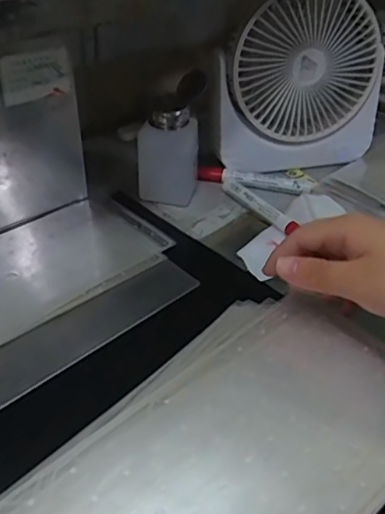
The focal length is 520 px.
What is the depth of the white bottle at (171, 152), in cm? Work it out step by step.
Opposite edges: (170, 111), (169, 205)
Physical size ≈ 9.4 cm
Size in the image = √((170 - 169)² + (205 - 111)²) = 94 px
Distance from the camera = focal length · physical size / size in the image = 520 · 9.4 / 94 = 52.0 cm
